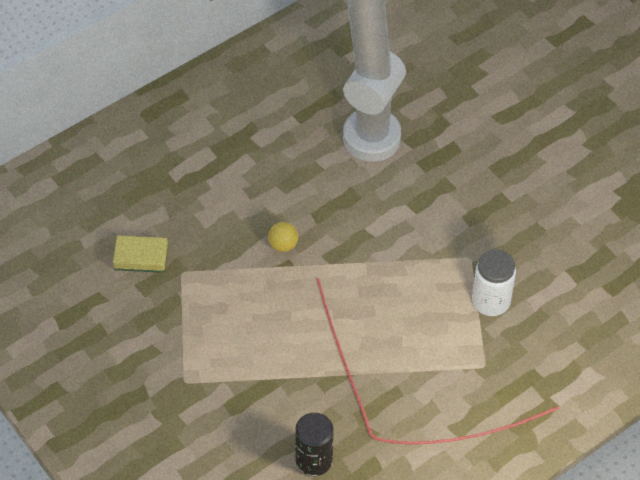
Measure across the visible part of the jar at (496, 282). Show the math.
Physical size: about 7.1 cm
Opposite edges: (474, 279), (512, 285)
Size in the image = sqrt((512 - 474)^2 + (285 - 279)^2) = 38 px
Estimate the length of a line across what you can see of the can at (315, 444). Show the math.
Physical size: about 6.4 cm
Opposite edges: (295, 444), (332, 444)
Size in the image = 332 - 295 = 37 px
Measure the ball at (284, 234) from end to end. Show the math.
Physical size: about 5.5 cm
Opposite edges: (273, 247), (293, 226)
Size in the image = sqrt((293 - 273)^2 + (247 - 226)^2) = 29 px
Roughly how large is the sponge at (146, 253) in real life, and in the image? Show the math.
Physical size: about 9.9 cm
Opposite edges: (114, 252), (166, 255)
Size in the image = sqrt((166 - 114)^2 + (255 - 252)^2) = 52 px
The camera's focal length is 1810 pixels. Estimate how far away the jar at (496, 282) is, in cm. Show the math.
Distance from the camera = focal length * physical size / size in the image = 1810 * 7.1 / 38 = 338.2 cm
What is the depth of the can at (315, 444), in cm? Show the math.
Distance from the camera = focal length * physical size / size in the image = 1810 * 6.4 / 37 = 313.1 cm
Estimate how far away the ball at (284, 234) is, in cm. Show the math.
Distance from the camera = focal length * physical size / size in the image = 1810 * 5.5 / 29 = 343.3 cm
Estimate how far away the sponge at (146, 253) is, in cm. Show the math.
Distance from the camera = focal length * physical size / size in the image = 1810 * 9.9 / 52 = 344.6 cm
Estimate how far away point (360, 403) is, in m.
3.274
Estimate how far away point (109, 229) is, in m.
3.492
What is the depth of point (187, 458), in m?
3.215
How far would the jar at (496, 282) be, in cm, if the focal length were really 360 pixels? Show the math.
Distance from the camera = focal length * physical size / size in the image = 360 * 7.1 / 38 = 67.3 cm
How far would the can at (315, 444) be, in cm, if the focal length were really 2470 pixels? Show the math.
Distance from the camera = focal length * physical size / size in the image = 2470 * 6.4 / 37 = 427.2 cm
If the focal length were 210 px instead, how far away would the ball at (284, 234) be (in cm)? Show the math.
Distance from the camera = focal length * physical size / size in the image = 210 * 5.5 / 29 = 39.8 cm
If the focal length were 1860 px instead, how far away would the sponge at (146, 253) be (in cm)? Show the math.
Distance from the camera = focal length * physical size / size in the image = 1860 * 9.9 / 52 = 354.1 cm
